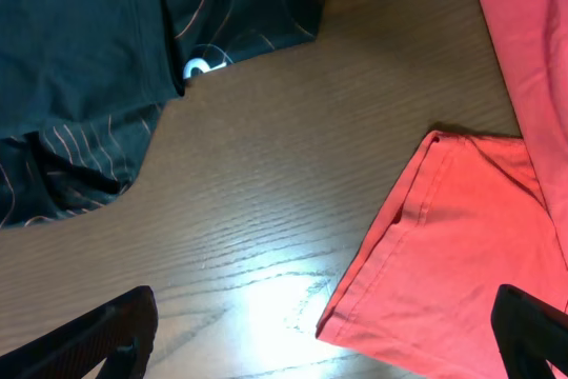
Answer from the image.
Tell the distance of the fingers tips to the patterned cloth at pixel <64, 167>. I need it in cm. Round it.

about 24 centimetres

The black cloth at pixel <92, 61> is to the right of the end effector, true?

no

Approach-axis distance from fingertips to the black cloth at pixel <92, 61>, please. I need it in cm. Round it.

about 17 centimetres

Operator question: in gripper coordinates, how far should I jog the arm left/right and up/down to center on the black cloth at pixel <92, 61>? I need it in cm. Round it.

16 centimetres left, 5 centimetres up

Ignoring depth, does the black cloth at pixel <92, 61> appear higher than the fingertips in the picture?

yes

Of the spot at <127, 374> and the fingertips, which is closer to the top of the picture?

the fingertips

